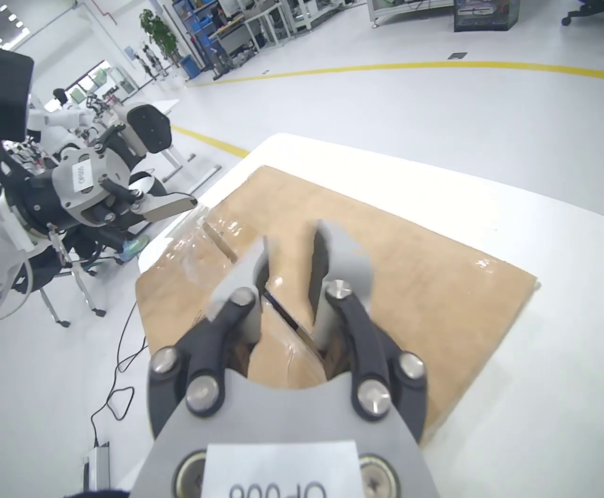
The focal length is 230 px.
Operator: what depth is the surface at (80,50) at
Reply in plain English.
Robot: Roughly 4.42 metres.
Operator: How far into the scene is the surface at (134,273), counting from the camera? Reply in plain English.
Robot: I'd say 1.72 metres.
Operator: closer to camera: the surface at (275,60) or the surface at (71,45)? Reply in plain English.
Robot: The surface at (275,60) is closer to the camera.
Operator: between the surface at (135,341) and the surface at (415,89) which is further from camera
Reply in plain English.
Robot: The surface at (415,89) is the more distant one.
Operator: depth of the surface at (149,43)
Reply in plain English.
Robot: Close to 4.86 metres.
